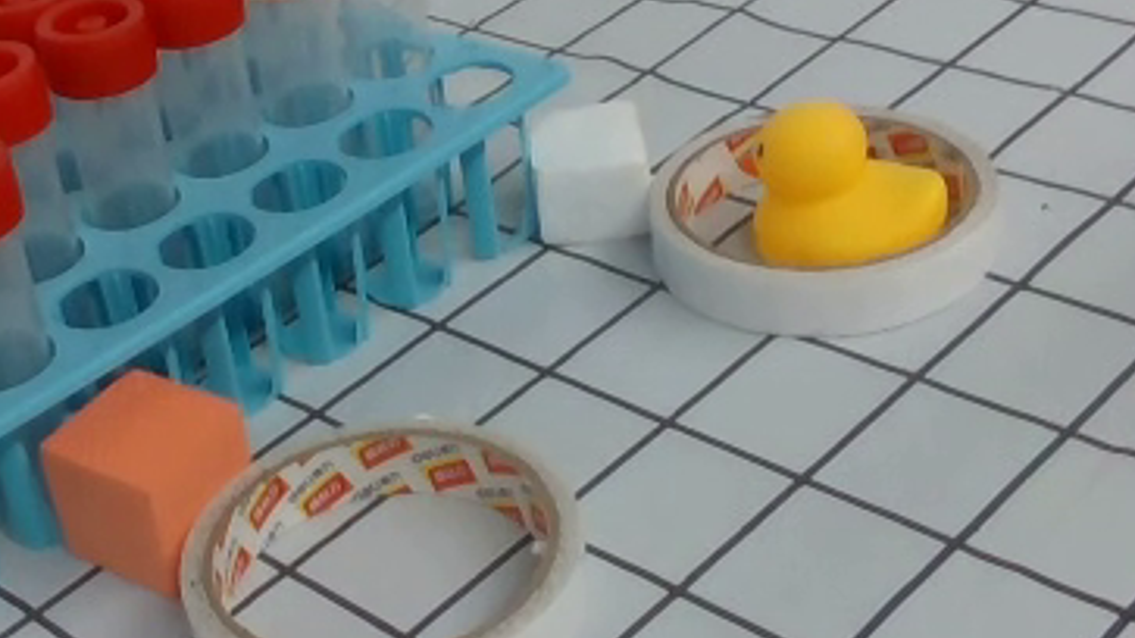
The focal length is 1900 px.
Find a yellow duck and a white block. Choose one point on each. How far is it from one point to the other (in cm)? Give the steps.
Yellow duck: pixel (836, 207), depth ≈ 50.2 cm
White block: pixel (592, 173), depth ≈ 54.1 cm
Difference in the image plane ≈ 6.0 cm
Depth difference = 54.1 − 50.2 = 3.9 cm
Total distance = √(difference in the image plane² + depth difference²) = √(6.0² + 3.9²) = 7.2 cm
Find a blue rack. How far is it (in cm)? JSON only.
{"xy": [257, 270], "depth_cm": 47.5}
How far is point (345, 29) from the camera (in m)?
0.531
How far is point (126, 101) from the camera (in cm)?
47.9
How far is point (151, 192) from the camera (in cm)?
49.8
